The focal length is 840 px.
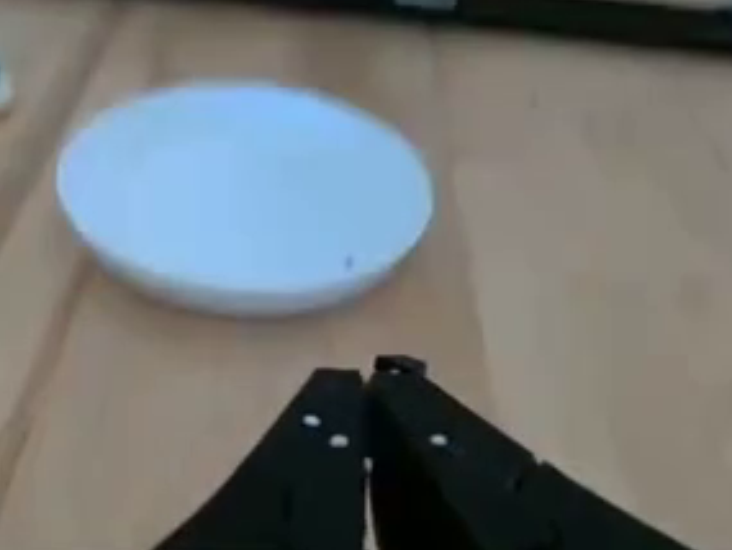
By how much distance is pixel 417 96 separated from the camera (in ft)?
1.90

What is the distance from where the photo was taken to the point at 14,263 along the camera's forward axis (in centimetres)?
38.6

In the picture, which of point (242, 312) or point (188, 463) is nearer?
point (188, 463)

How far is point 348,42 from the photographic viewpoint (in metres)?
0.63

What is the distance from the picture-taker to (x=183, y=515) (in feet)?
0.97

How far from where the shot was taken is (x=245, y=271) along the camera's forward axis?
0.40 metres

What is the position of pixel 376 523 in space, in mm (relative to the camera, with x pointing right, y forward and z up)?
(1, 96, -28)

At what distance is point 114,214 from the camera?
41.3cm

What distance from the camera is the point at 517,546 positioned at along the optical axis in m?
0.06

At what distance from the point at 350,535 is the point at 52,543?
0.828ft

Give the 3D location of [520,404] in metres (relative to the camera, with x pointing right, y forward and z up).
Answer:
(0.065, 0.366, -0.055)

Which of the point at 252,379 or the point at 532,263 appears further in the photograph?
the point at 532,263

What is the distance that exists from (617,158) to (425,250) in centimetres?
17.9

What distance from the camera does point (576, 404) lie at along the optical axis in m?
0.37

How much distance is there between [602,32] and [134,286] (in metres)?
0.48

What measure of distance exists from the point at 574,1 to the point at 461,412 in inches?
27.54

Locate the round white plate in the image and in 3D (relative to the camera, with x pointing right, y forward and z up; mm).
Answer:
[245, 188], at (-67, 454, 47)

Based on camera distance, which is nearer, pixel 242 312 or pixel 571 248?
pixel 242 312
